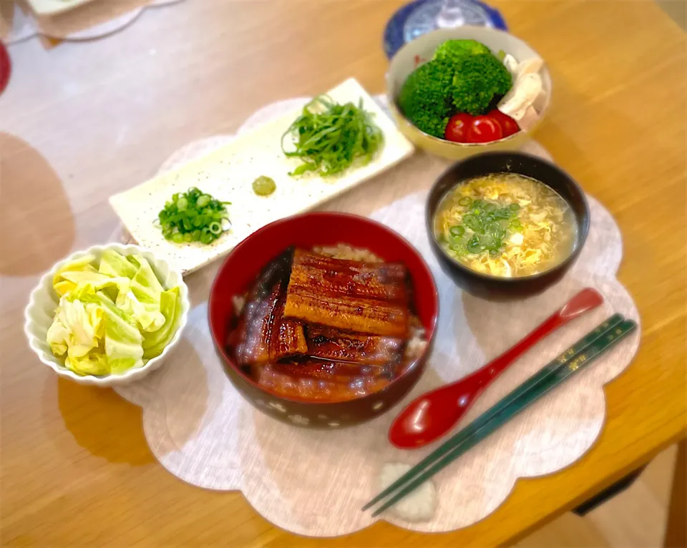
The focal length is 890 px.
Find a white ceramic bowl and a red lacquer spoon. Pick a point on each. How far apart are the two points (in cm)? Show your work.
White ceramic bowl: pixel (51, 302), depth ≈ 61.4 cm
Red lacquer spoon: pixel (470, 386), depth ≈ 60.2 cm
Gap across the image ≈ 29.2 cm
Depth gap = 61.4 − 60.2 = 1.2 cm
Straight-line distance = √(gap across the image² + depth gap²) = √(29.2² + 1.2²) = 29.2 cm
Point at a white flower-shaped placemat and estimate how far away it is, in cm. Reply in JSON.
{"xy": [360, 453], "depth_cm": 59.1}
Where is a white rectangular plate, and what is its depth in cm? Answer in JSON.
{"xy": [238, 179], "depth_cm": 69.9}
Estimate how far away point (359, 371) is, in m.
0.57
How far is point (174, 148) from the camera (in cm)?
72.9
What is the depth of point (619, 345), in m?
0.62
